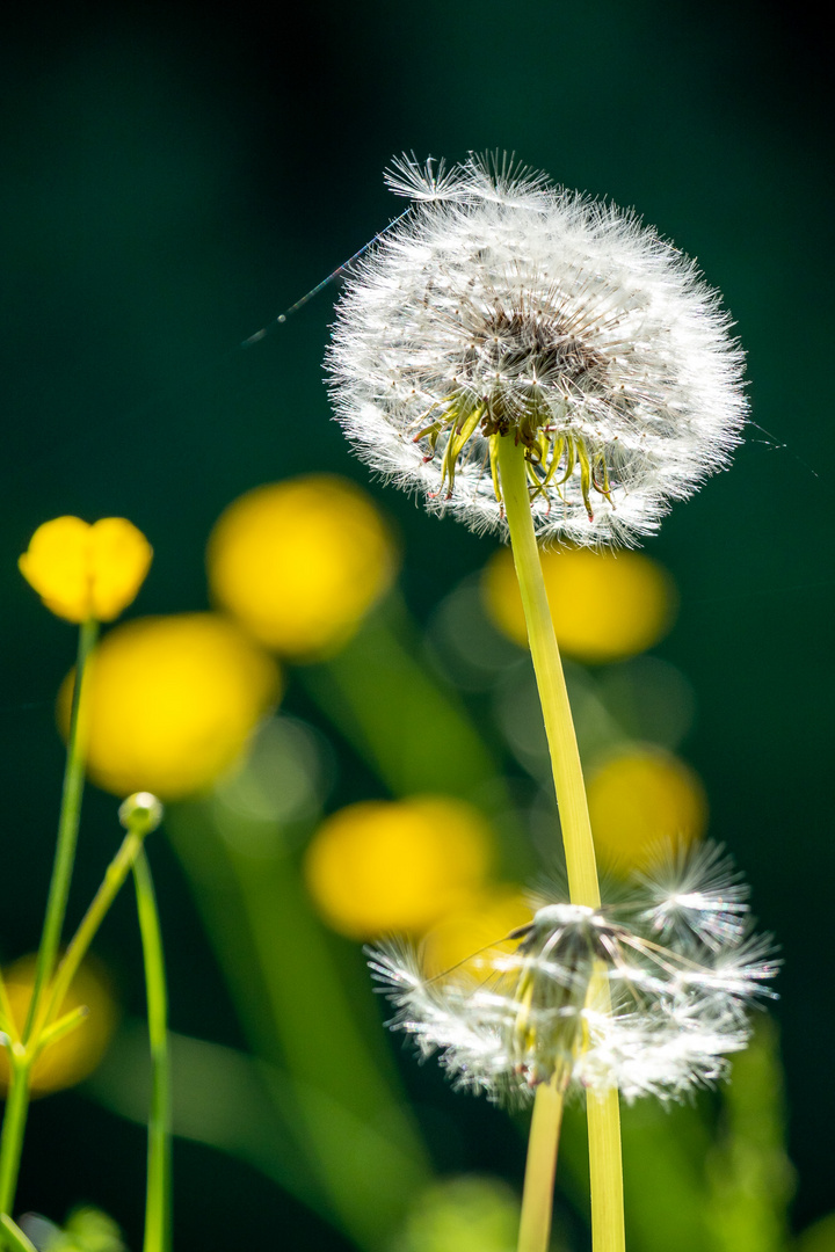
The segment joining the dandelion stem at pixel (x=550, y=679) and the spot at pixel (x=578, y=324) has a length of 5.1 cm.
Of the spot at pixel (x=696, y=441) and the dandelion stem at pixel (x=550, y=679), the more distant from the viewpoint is the spot at pixel (x=696, y=441).
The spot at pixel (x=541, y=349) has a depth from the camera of 16.6 cm.
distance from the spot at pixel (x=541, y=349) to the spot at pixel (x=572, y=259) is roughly 1.4 cm
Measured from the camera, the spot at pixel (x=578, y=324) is 17.1 cm away.
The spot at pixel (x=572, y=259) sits 17.0 cm from the camera.
